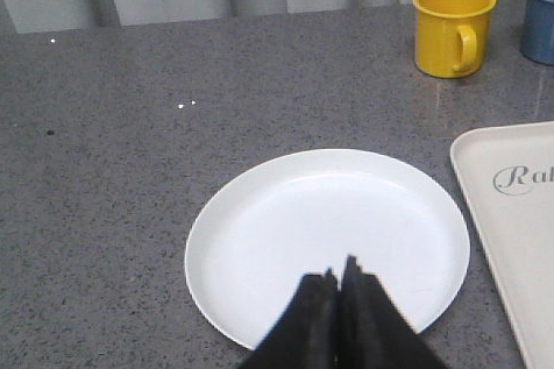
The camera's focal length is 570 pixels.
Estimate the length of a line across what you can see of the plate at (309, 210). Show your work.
True size ≈ 18.4 cm
Edges: (185, 258), (466, 231)
Size in pixels = √((466 - 185)² + (258 - 231)²) = 282 px
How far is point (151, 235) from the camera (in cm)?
41.3
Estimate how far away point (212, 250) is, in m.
0.39
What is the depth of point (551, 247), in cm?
38.0
